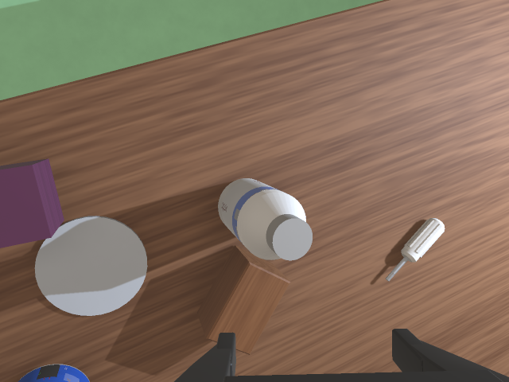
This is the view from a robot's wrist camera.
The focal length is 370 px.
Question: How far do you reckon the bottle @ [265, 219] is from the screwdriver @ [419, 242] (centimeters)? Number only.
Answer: 23.5

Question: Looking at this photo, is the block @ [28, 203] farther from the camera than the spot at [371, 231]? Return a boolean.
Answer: false

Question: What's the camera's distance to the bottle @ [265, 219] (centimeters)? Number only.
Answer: 26.3

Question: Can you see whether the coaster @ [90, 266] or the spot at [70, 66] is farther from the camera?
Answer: spot at [70, 66]

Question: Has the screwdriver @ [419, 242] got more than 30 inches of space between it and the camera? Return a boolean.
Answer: false

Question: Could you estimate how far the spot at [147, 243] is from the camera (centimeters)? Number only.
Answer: 33.5

